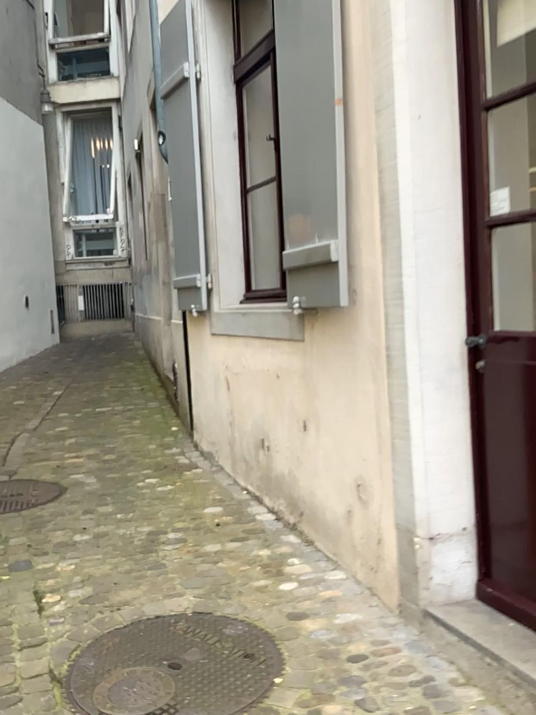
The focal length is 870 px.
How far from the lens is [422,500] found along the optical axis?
2905 millimetres

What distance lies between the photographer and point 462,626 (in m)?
2.72

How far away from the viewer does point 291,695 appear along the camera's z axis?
2590mm

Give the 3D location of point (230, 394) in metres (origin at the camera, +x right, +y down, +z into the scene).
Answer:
(-0.21, 0.21, 4.85)

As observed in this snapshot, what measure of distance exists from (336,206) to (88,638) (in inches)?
68.9

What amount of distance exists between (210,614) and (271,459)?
1227mm

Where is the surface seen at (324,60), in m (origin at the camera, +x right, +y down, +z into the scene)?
(0.20, -1.06, 3.16)

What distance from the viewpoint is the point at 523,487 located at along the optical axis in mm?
2720

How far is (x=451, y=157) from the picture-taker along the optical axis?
9.27 ft

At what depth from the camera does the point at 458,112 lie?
280 cm

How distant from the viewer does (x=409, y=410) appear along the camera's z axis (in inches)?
114

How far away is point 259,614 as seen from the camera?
10.3 feet

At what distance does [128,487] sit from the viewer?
15.5 feet

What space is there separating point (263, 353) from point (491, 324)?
1.56m

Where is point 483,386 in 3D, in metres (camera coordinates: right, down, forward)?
(0.71, 0.09, 2.89)

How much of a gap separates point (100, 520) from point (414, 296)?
83.1 inches
